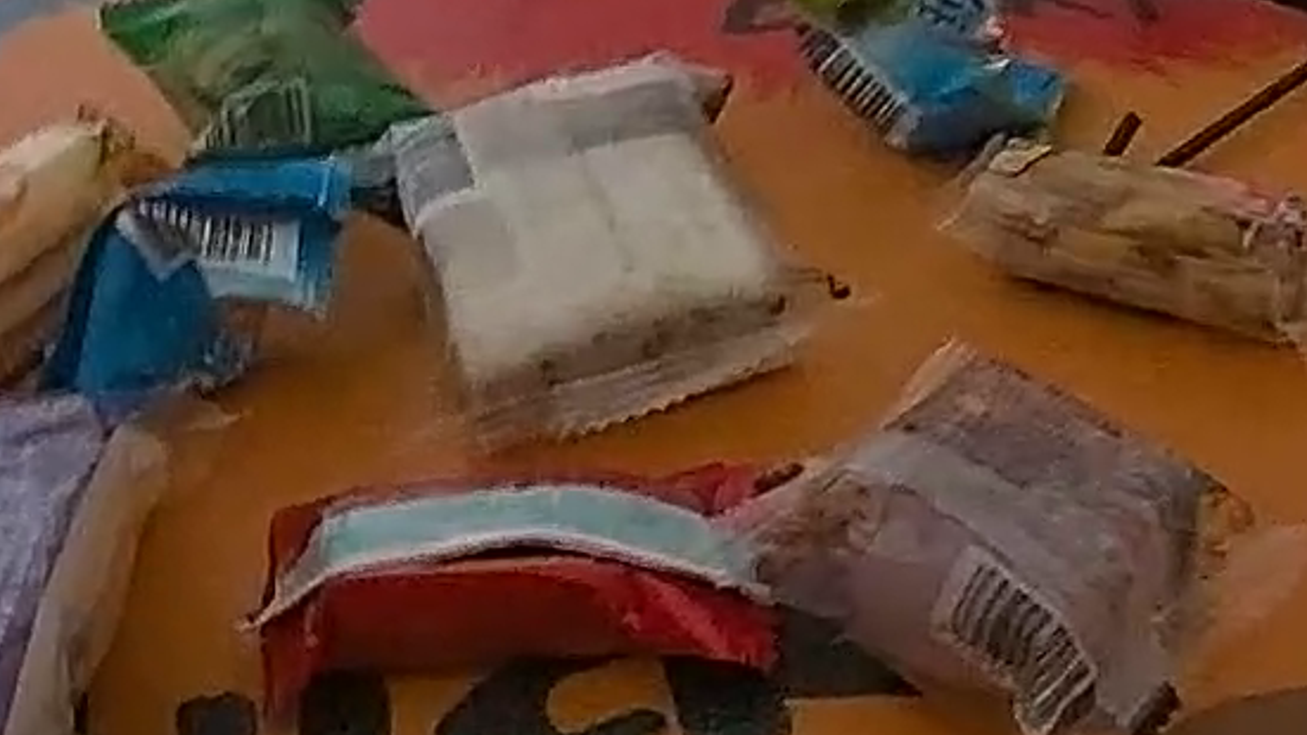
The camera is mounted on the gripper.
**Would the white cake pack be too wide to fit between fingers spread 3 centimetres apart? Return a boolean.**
True

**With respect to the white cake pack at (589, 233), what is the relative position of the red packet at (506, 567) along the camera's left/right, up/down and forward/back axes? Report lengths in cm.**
Left by 1.1 centimetres, down by 5.1 centimetres, back by 3.8 centimetres

